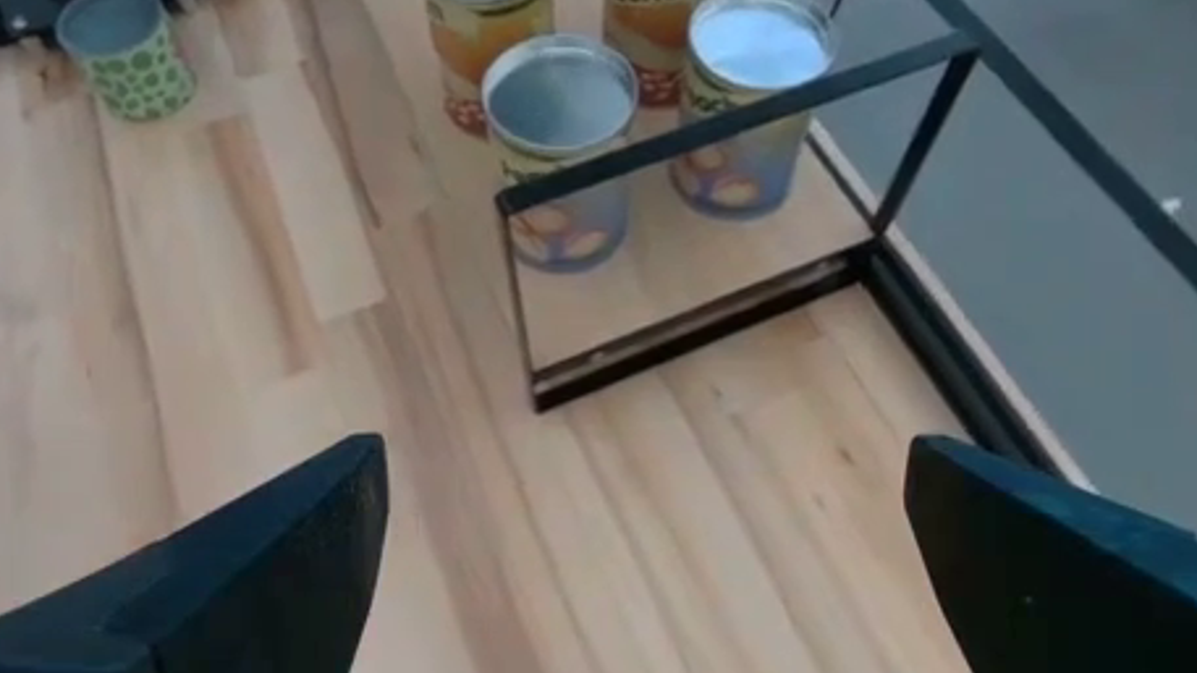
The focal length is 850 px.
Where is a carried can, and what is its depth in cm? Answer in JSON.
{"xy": [763, 48], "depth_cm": 38.6}
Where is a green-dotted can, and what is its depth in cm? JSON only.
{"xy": [111, 22], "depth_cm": 52.4}
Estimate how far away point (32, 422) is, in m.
0.451
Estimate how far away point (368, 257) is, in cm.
50.0
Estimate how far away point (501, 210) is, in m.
0.296
